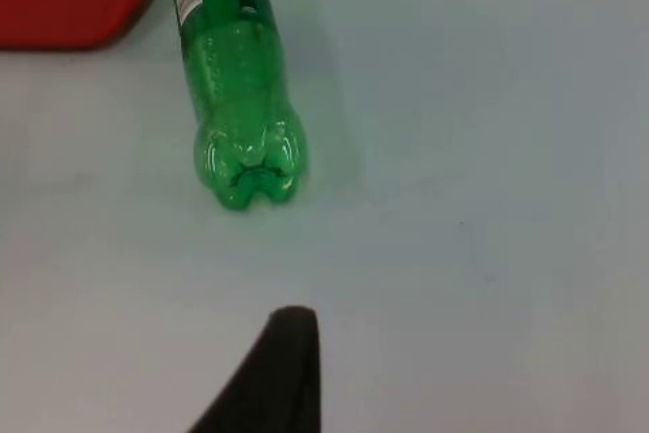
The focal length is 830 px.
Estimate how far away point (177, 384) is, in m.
0.41
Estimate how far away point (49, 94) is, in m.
0.54
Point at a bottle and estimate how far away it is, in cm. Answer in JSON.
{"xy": [249, 147], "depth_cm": 44.7}
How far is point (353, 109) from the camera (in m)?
0.52
